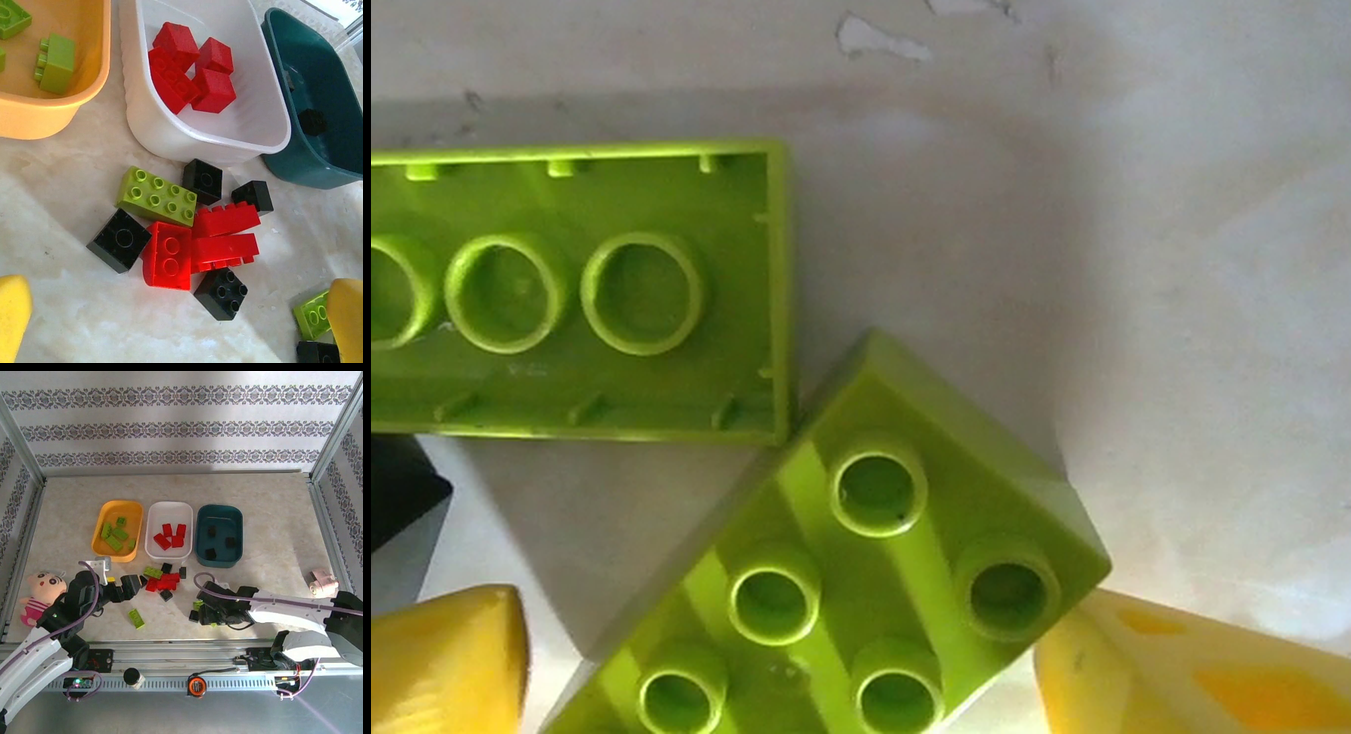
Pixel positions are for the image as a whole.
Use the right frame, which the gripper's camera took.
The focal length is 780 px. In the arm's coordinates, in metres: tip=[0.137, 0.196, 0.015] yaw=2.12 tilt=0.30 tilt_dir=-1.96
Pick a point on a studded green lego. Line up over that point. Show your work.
Studded green lego: at (839, 618)
Going straight down, the gripper lands at: (784, 624)
Gap right in the picture ≈ 0.008 m
Gap up in the picture ≈ 0.009 m
Picture right, in the arm's axes = (cos(yaw), sin(yaw)) = (cos(2.12), sin(2.12)) = (-0.522, 0.853)
Picture up, in the arm's axes = (-sin(yaw), cos(yaw)) = (-0.853, -0.522)
Move = gap right × picture right + gap up × picture up = 0.008 × (-0.522, 0.853) + 0.009 × (-0.853, -0.522) = (-0.012, 0.002) m
New position = tip + move = (0.137, 0.196) + (-0.012, 0.002) = (0.125, 0.198) m
Length of the move = √((-0.012)² + 0.002²) = 0.012 m
Already lined up (within 0.02 m)? 0.012 < 0.02, so yes
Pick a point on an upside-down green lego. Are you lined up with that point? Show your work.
Upside-down green lego: at (512, 293)
Going straight down, the gripper lands at: (784, 624)
Gap right in the picture ≈ -0.031 m
Gap up in the picture ≈ 0.040 m
Picture right, in the arm's axes = (cos(yaw), sin(yaw)) = (cos(2.12), sin(2.12)) = (-0.522, 0.853)
Picture up, in the arm's axes = (-sin(yaw), cos(yaw)) = (-0.853, -0.522)
Move = gap right × picture right + gap up × picture up = -0.031 × (-0.522, 0.853) + 0.040 × (-0.853, -0.522) = (-0.018, -0.047) m
New position = tip + move = (0.137, 0.196) + (-0.018, -0.047) = (0.119, 0.149) m
Length of the move = √((-0.018)² + (-0.047)²) = 0.050 m
Lined up (within 0.02 m)? 0.050 ≥ 0.02, so no
